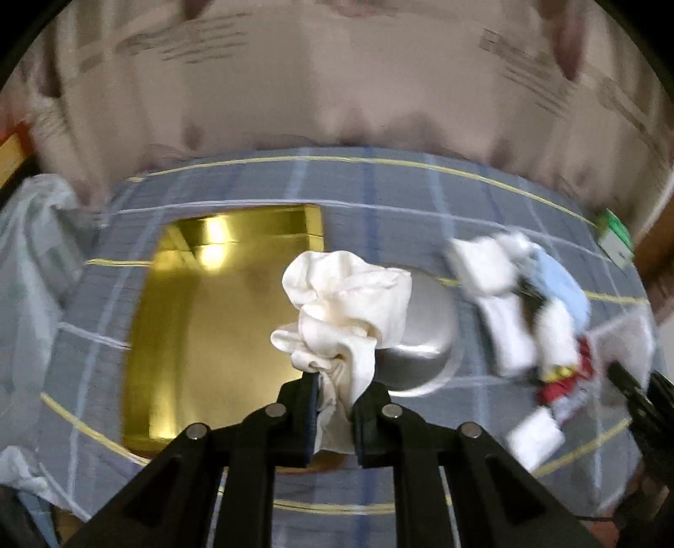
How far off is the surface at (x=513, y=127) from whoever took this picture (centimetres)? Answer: 30.4
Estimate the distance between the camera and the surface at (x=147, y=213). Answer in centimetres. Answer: 31.9
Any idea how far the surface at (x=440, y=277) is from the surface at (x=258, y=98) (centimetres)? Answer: 37.5
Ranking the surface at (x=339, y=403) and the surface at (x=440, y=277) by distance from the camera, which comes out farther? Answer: surface at (x=440, y=277)
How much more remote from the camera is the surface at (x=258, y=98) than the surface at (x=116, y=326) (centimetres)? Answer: 9.3
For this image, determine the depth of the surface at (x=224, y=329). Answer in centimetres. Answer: 22.7
